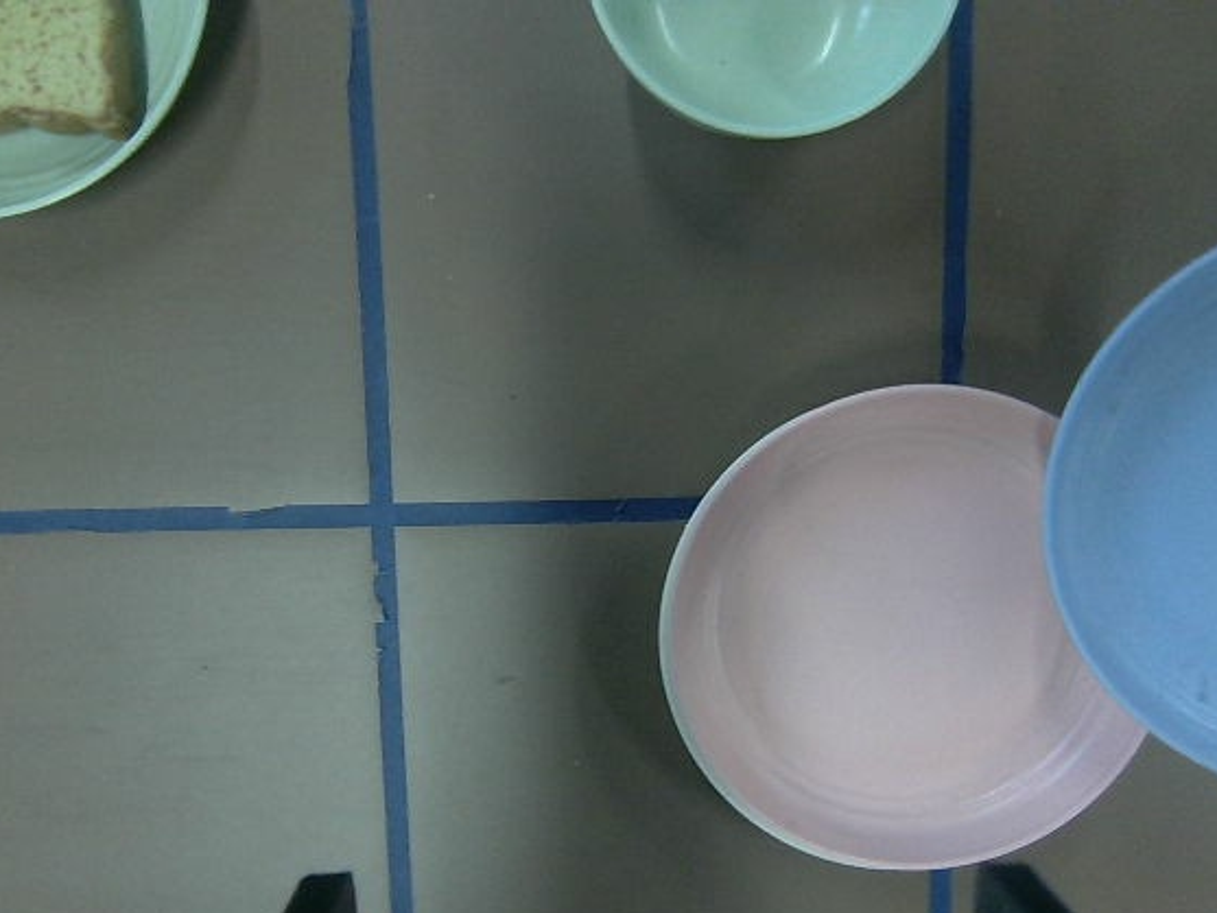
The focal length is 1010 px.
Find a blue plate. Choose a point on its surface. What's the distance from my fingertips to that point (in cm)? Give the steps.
Where the fingertips would meet: pixel (658, 890), depth ~ 16.0 cm
Blue plate: pixel (1159, 481), depth ~ 38.1 cm
Forward = object depth - fingertip depth = 38.1 - 16.0 = 22.1 cm
Right of the fingertips ~ 20.5 cm
Down from the fingertips ~ -7.4 cm
Straight-line distance = sqrt(forward**2 + right**2 + down**2) = sqrt(22.1**2 + 20.5**2 + (-7.4)**2) = 31.0 cm
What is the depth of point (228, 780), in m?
0.45
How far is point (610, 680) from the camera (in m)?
0.45
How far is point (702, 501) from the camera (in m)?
0.41
